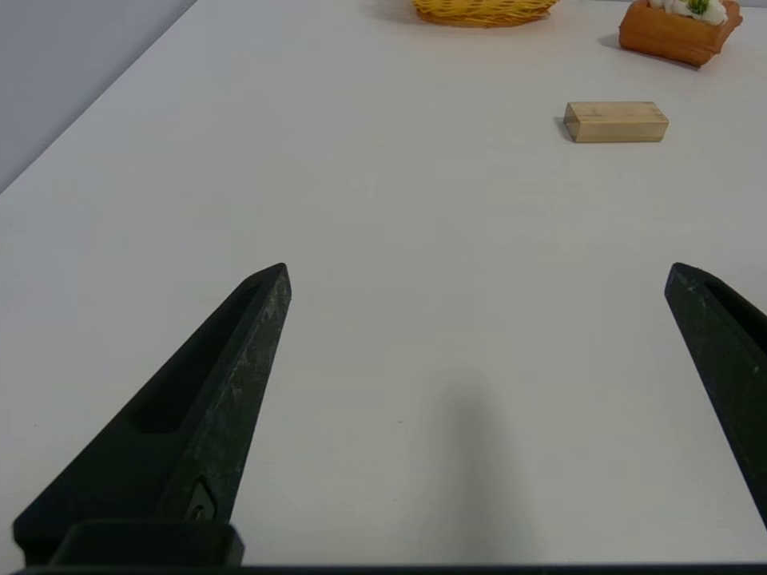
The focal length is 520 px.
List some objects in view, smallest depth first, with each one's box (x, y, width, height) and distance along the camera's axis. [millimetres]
- wooden block: [564, 101, 105, 42], 330 mm
- small brown object: [619, 0, 124, 67], 430 mm

